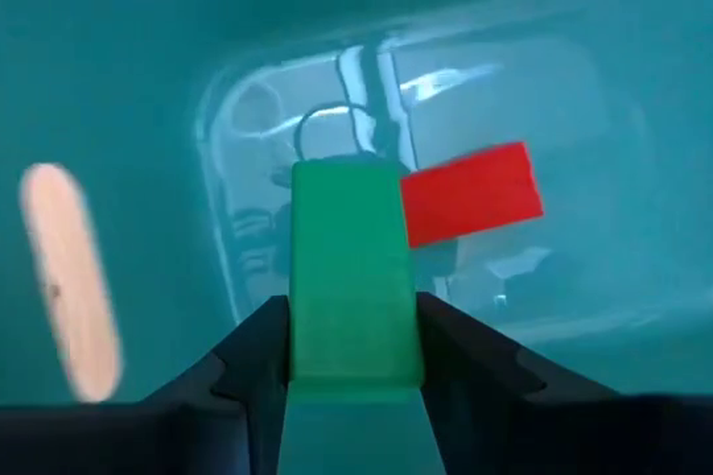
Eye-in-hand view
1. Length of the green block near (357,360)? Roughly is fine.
approx. 6 centimeters
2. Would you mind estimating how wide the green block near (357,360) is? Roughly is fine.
approx. 3 centimeters
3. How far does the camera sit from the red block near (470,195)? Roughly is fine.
approx. 16 centimeters
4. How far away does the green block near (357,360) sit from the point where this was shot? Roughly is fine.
approx. 9 centimeters
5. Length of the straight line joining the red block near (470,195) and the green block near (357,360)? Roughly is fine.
approx. 10 centimeters
